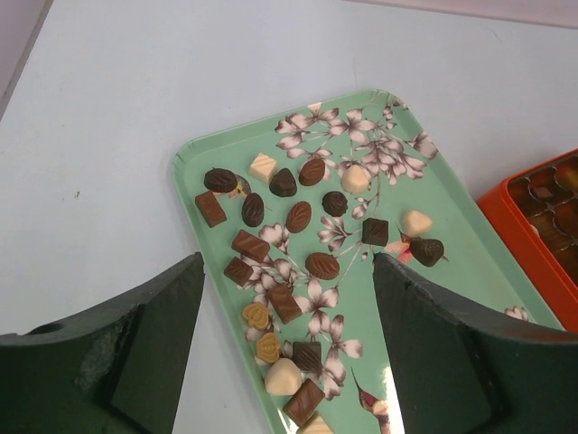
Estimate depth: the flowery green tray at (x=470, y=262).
0.39 meters
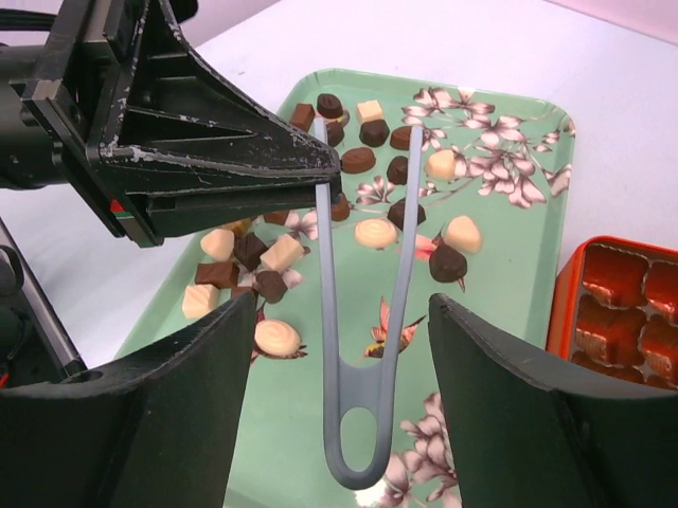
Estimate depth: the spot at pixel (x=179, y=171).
0.15 meters
